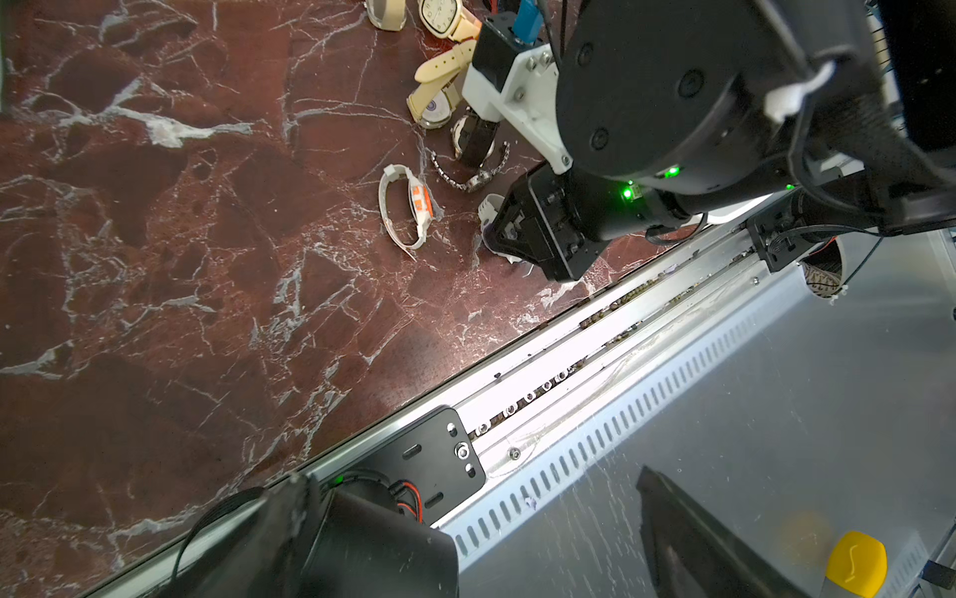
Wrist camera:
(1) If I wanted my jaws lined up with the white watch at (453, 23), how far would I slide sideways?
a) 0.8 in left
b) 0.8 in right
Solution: a
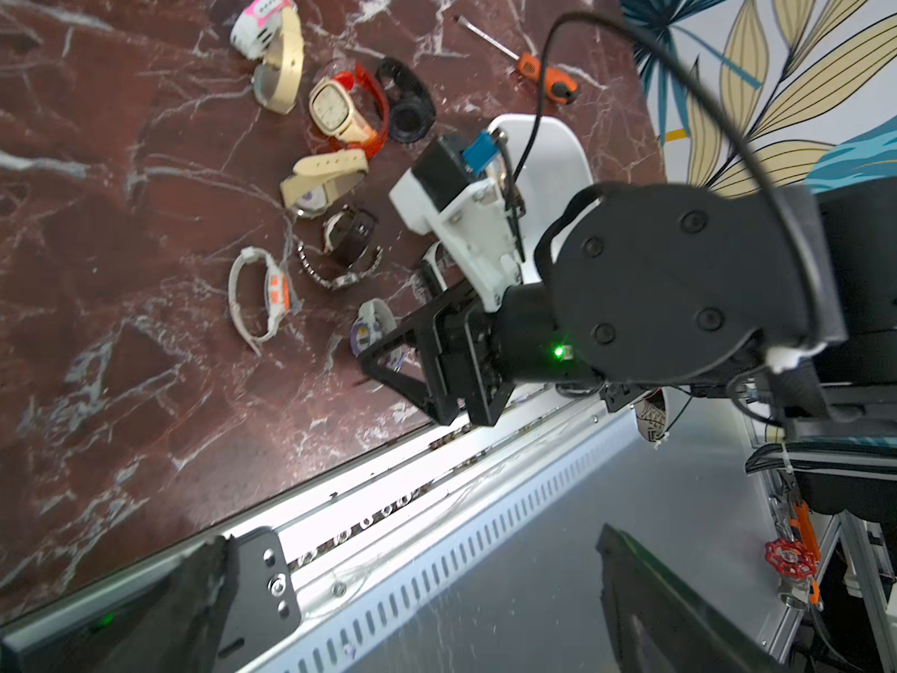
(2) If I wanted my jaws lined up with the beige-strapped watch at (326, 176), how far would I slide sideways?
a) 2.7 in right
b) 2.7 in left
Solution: b
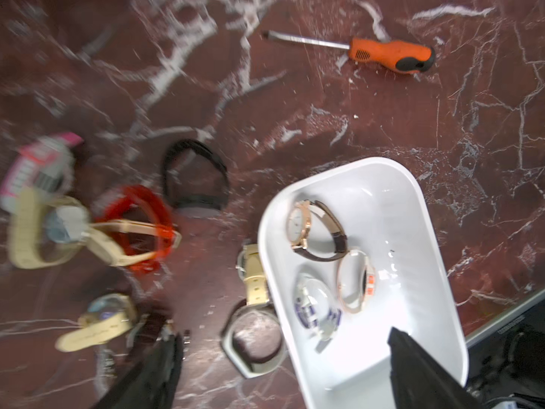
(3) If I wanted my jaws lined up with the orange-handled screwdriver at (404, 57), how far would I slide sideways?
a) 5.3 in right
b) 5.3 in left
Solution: a
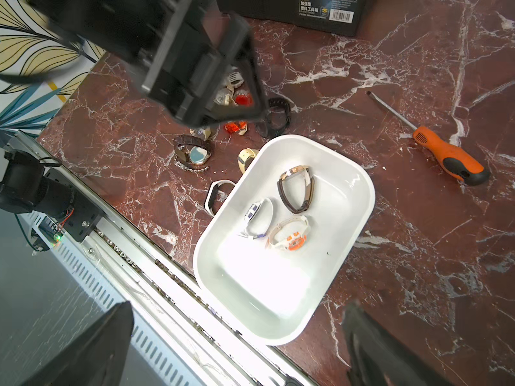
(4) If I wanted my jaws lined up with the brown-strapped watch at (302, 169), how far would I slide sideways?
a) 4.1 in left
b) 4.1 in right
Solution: b
